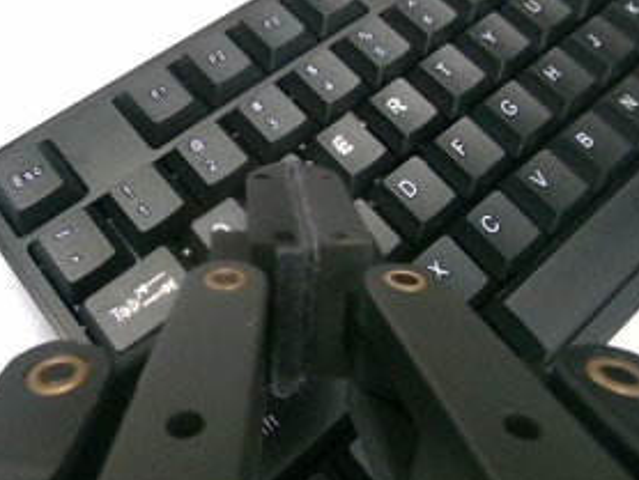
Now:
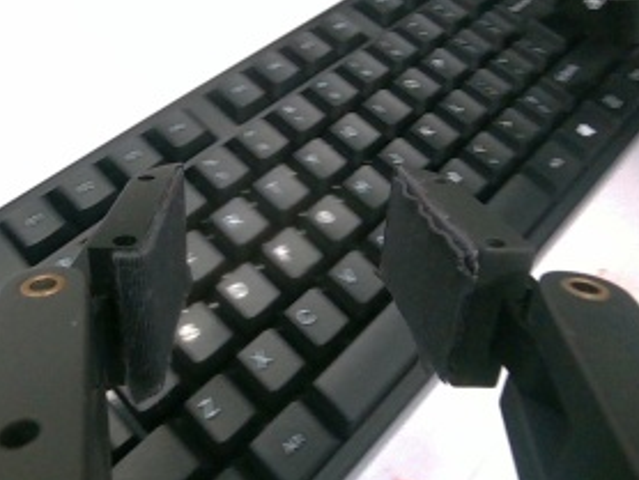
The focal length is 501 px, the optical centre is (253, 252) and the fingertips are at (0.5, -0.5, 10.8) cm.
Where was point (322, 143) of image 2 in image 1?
[499, 18]
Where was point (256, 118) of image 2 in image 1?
out of view
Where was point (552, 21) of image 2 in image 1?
out of view
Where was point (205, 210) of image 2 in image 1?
[361, 91]
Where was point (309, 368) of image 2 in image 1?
[493, 286]
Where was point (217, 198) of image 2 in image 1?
[376, 79]
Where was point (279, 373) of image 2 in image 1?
[459, 288]
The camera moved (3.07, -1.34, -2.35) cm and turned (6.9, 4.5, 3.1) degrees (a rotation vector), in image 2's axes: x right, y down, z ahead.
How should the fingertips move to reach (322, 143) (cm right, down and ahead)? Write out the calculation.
Match in image 1: (499, 18)
Lens distortion: small
With the camera's turn undone = (499, 18) rotated by (-6.9, -4.5, -3.1) degrees = (431, 83)
Parallax in x = 431 − 322 = 109 px
Pixels from centre = 431 − 253 = 178 px
Depth = (focal length × move right − pixels from centre × move ahead) / parallax = (501 × 3.07 − 178 × (-2.35)) / 109 = (1538.07 − (-418.3)) / 109 = 1956.37 / 109 = 17.9 cm
Right of the camera = (x − centre x) × depth / focal length = (322 − 253) × 17.9 / 501 = 2.5 cm
Down from the camera = (y − centre y) × depth / focal length = (143 − 252) × 17.9 / 501 = -3.9 cm
From the fingertips = (right, down, depth) − fingertips = (2.5, -3.9, 17.9) − (0.5, -0.5, 10.8) = (2.0, -3.4, 7.1) cm
Is that point where the fingertips would close? no
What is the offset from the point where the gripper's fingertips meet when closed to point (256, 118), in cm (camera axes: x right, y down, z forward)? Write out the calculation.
Match in image 1: out of view, so can't triangulate
Depth ≈ 17.9 cm
Right of the camera = (x − centre x) × depth / focal length = (256 − 253) × 17.9 / 501 = 0.1 cm
Down from the camera = (y − centre y) × depth / focal length = (118 − 252) × 17.9 / 501 = -4.8 cm
From the fingertips = (right, down, depth) − fingertips = (0.1, -4.8, 17.9) − (0.5, -0.5, 10.8) = (-0.4, -4.3, 7.1) cm
Is that point where the fingertips would close? no
